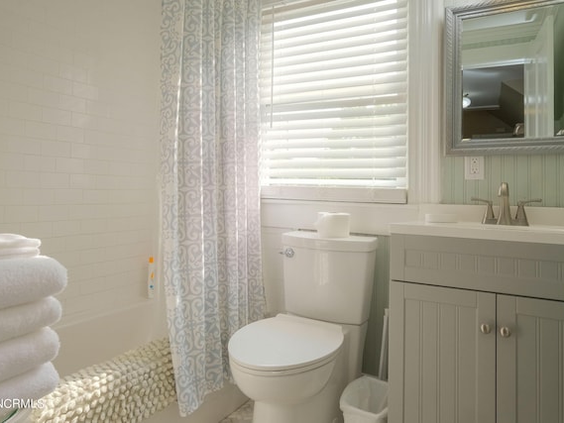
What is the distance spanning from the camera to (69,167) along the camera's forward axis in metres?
2.13

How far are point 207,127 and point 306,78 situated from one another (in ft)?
2.60

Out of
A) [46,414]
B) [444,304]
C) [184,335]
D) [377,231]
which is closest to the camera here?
[46,414]

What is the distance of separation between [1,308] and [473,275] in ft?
4.44

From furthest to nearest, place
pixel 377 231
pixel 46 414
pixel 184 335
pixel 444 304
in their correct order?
1. pixel 377 231
2. pixel 184 335
3. pixel 444 304
4. pixel 46 414

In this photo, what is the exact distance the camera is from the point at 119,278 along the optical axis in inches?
93.6

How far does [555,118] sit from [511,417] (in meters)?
1.23

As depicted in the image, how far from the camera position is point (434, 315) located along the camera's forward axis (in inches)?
54.8

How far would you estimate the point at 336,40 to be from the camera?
2.17 m

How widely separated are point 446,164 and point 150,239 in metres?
1.93

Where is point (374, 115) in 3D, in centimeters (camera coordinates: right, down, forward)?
(50, -52, 206)

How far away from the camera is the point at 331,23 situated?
2.19m

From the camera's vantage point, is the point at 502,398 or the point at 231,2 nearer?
the point at 502,398

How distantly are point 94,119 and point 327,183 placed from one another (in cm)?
146

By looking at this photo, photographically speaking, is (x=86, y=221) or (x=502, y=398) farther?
(x=86, y=221)

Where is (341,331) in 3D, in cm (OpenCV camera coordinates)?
(27, 55, 171)

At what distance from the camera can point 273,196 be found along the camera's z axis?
2302 millimetres

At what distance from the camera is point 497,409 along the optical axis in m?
1.29

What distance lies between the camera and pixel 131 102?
2.45 meters

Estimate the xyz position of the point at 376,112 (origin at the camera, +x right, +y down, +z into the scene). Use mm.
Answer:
(510, -538, 2051)

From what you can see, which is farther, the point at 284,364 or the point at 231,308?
the point at 231,308

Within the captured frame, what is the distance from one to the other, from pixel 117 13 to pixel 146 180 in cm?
107

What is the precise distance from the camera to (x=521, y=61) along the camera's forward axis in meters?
1.73
